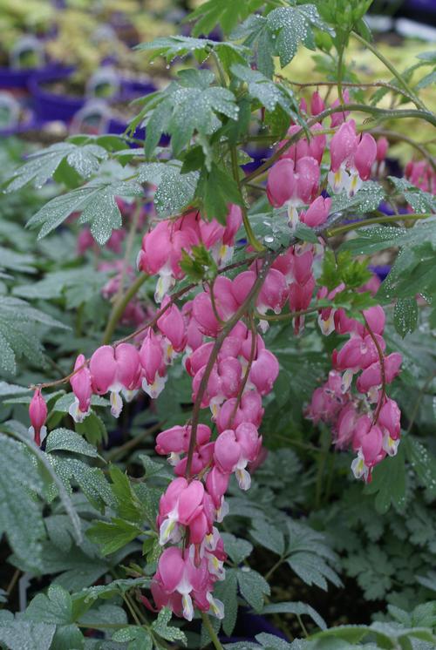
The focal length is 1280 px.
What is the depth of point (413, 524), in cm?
78.8
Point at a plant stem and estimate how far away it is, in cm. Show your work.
Position in the image: (215, 354)
Endpoints: (186, 476), (269, 253)
Size in pixels = √((269 − 186)² + (476 − 253)²) = 238 px
Actual size ≈ 10.7 cm
Depth = focal length × actual size / size in pixels = 1280 × 10.7 / 238 = 57.5 cm
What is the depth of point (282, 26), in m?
0.617
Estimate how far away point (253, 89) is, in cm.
55.3
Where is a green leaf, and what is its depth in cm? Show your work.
Position in the image: (89, 207)
Endpoints: (27, 224), (141, 193)
Size in pixels = √((141 − 27)² + (224 − 193)²) = 118 px
Actual size ≈ 6.0 cm
Depth = focal length × actual size / size in pixels = 1280 × 6.0 / 118 = 65.1 cm
